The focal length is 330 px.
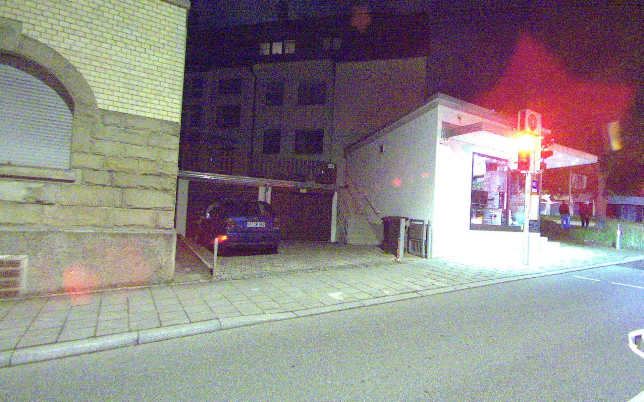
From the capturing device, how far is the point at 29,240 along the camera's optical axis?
15.2ft

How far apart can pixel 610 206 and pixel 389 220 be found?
5799 centimetres

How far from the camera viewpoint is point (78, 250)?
4.93 meters

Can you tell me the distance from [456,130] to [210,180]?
28.0ft

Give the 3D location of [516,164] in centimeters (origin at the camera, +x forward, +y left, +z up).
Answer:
(850, -494, 96)

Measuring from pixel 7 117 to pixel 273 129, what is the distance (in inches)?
588

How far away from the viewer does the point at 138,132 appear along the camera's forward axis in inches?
211

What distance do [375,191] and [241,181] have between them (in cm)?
515

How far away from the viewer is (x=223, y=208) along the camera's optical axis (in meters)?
8.08

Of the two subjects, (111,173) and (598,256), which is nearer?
(111,173)

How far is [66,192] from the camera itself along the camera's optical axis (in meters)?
4.89

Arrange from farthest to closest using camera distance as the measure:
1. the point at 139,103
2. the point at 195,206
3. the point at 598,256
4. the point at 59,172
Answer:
the point at 195,206
the point at 598,256
the point at 139,103
the point at 59,172

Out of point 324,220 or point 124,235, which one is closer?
point 124,235

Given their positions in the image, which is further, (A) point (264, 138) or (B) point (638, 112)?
(A) point (264, 138)

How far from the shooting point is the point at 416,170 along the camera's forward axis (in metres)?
9.80

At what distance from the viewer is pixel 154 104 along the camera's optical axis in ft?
18.2

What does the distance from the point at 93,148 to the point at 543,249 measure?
40.2 feet

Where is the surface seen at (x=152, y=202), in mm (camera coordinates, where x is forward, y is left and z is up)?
(5481, 2855, 17)

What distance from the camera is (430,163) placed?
909 cm

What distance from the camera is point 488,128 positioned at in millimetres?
8194

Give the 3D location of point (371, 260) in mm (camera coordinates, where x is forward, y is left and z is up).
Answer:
(7944, -1120, -1314)

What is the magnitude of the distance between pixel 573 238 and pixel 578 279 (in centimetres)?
890

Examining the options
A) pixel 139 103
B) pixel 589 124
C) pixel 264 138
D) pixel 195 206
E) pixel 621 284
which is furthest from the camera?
pixel 264 138
